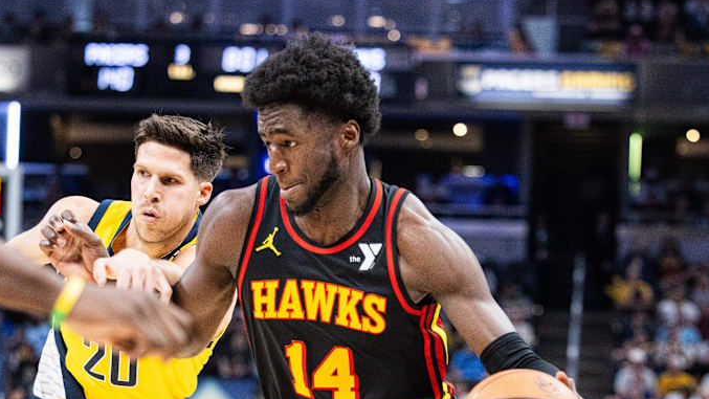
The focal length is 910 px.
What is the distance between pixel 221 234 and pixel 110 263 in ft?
1.43

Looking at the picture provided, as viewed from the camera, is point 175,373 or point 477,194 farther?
point 477,194

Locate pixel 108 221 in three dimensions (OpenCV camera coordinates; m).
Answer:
(-1.07, 0.10, 3.94)

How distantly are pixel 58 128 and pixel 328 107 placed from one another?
14724mm

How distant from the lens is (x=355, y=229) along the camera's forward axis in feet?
10.6

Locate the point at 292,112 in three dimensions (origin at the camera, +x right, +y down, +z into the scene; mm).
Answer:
(-212, -298, 3124)

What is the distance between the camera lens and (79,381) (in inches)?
151

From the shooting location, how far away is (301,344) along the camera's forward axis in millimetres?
3224

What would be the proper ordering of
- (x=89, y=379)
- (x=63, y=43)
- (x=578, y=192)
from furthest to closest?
1. (x=578, y=192)
2. (x=63, y=43)
3. (x=89, y=379)

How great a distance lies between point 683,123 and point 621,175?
1.43m

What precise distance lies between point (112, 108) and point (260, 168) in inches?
103

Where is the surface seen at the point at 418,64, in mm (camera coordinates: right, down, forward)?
(921, -1948, 13127)

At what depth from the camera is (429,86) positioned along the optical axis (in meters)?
13.5

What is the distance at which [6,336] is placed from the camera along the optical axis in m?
11.4

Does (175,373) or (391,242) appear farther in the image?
(175,373)

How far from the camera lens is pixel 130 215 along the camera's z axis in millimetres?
3952

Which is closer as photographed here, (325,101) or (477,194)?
(325,101)

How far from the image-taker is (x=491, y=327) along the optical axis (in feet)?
9.94

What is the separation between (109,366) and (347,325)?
119 centimetres

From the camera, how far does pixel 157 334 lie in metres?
2.28

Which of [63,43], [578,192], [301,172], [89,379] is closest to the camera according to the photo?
[301,172]

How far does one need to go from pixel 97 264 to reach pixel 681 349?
31.1 feet

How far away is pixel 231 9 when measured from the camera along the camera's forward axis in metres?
15.0
